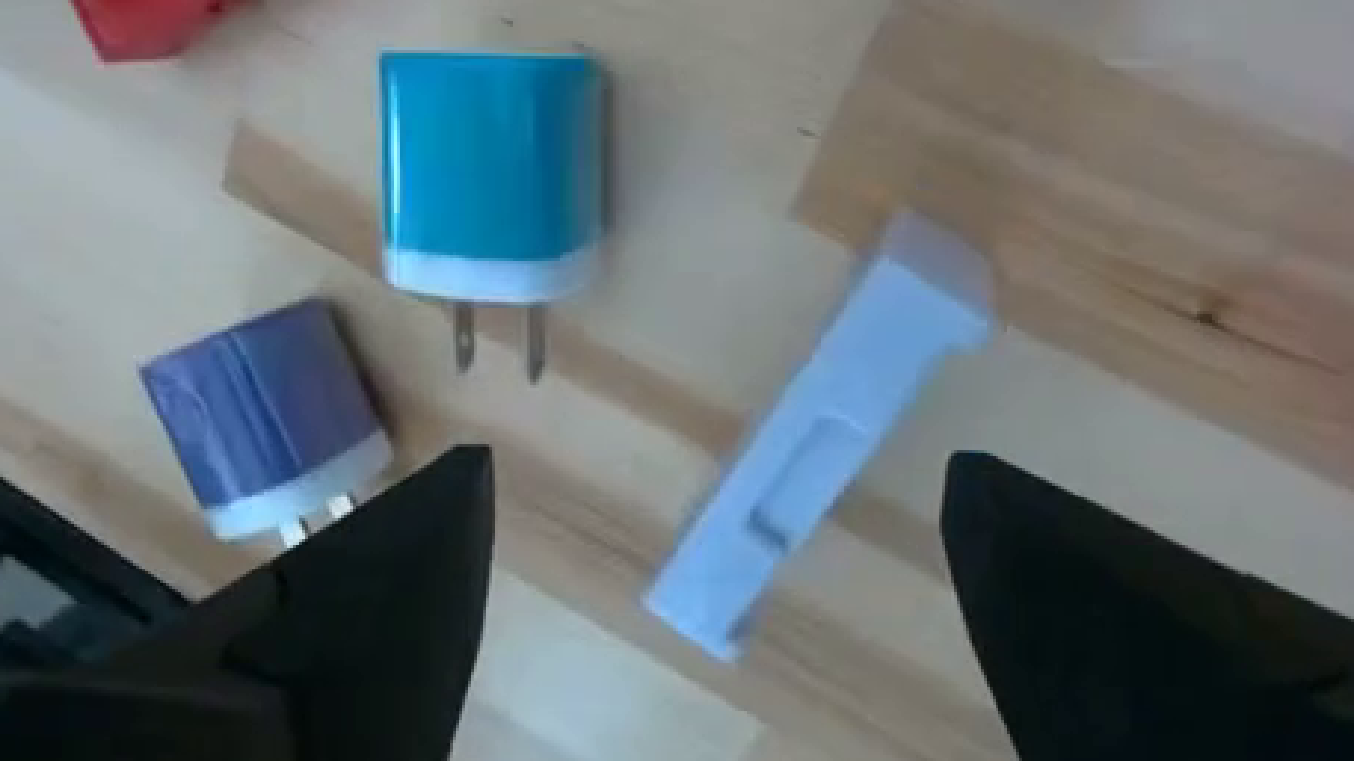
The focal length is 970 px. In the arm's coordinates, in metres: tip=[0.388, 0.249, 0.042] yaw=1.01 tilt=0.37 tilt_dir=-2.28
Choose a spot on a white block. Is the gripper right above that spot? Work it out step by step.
White block: at (916, 309)
Where the gripper would land: (760, 435)
Error right in the image ≈ 0.018 m
Error up in the image ≈ 0.018 m
Image right, in the arm's axes = (cos(yaw), sin(yaw)) = (cos(1.01), sin(1.01)) = (0.532, 0.847)
Image up, in the arm's axes = (-sin(yaw), cos(yaw)) = (-0.847, 0.532)
Move = error right × image right + error up × image up = 0.018 × (0.532, 0.847) + 0.018 × (-0.847, 0.532) = (-0.006, 0.025) m
Goal = tip + move = (0.388, 0.249) + (-0.006, 0.025) = (0.382, 0.274) m
Distance to move = √((-0.006)² + 0.025²) = 0.026 m
Lined up (within 0.02 m)? 0.026 ≥ 0.02, so no
